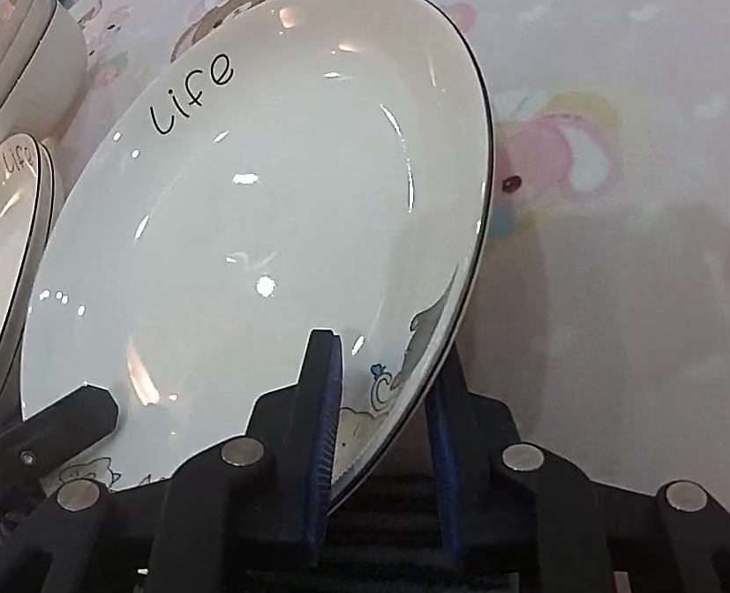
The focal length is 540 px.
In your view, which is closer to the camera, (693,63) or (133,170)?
(693,63)

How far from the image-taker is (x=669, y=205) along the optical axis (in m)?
0.124

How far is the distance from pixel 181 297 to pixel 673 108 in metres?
0.175

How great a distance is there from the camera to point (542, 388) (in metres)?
0.130

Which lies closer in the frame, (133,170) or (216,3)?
(133,170)

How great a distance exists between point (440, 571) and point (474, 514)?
45 mm

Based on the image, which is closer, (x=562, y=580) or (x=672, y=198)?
(x=562, y=580)

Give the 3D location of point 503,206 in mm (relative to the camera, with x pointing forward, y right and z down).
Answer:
(149, 39, -25)

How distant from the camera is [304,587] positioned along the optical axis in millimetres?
119

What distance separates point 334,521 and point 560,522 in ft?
0.245

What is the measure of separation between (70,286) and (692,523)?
0.226 metres

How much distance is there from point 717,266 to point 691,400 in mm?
33

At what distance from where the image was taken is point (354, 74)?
0.171 meters

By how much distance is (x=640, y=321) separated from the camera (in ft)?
0.398

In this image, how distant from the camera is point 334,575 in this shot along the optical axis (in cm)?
11.8

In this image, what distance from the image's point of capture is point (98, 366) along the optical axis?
0.195 m

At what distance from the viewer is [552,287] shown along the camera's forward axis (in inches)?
5.34

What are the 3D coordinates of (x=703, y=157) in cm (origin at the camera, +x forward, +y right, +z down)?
(12.1, 9.0, -3.4)

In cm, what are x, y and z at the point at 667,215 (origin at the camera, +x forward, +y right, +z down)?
(12.3, 7.8, -1.8)

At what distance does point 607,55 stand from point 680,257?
0.069m

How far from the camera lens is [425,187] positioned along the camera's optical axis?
0.145m

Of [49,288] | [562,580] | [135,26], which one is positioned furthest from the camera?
[135,26]

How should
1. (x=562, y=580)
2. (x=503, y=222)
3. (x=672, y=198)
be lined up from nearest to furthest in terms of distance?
(x=562, y=580), (x=672, y=198), (x=503, y=222)
